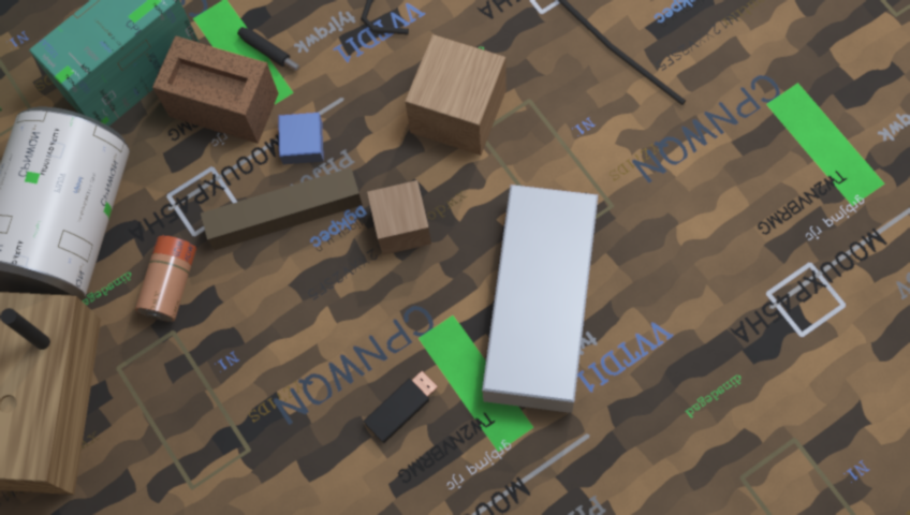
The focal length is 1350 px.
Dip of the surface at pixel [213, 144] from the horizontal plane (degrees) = 0°
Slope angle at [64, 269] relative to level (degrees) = 55°
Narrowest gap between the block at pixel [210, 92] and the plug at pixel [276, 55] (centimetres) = 1.7 centimeters
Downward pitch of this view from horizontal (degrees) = 72°
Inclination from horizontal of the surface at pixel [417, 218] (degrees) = 0°
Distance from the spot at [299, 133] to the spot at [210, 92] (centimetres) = 6.4 centimeters
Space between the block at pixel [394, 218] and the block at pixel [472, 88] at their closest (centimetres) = 4.2 centimeters
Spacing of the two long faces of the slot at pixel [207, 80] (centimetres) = 2.0 centimeters
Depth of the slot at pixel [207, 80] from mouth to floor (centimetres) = 0.9 centimeters
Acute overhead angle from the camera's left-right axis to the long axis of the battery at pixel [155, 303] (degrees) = 77°
